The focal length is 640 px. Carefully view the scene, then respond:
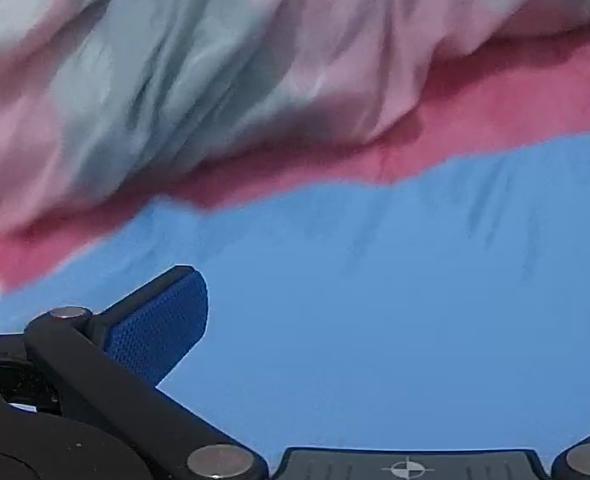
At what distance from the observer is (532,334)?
24.9 cm

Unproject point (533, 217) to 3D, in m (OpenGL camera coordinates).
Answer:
(0.114, 0.009, -0.291)

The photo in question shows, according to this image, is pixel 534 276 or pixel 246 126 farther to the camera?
pixel 246 126

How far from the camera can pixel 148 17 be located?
0.302 meters

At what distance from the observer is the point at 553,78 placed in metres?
0.364

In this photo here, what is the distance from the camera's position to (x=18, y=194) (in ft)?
1.067

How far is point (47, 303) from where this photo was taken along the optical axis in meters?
0.300

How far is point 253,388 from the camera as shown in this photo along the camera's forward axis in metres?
0.256

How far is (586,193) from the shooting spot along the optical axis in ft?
0.972

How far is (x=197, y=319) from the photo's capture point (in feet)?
0.467

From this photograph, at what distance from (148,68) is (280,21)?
6.9 centimetres

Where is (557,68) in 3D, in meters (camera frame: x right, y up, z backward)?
(0.164, 0.106, -0.368)

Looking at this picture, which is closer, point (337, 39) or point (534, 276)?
point (534, 276)

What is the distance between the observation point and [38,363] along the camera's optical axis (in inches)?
3.70

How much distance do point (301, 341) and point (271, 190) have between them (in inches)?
3.82

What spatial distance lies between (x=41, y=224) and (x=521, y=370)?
0.257 meters

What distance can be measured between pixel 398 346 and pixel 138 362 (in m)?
0.158

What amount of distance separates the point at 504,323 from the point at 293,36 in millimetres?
171

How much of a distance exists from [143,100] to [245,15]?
65 mm

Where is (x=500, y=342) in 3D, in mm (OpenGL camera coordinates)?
(82, -44, -249)
